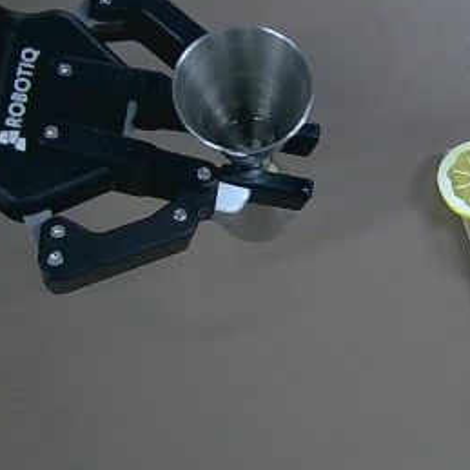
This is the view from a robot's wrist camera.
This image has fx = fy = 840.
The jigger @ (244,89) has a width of 1.9 in.
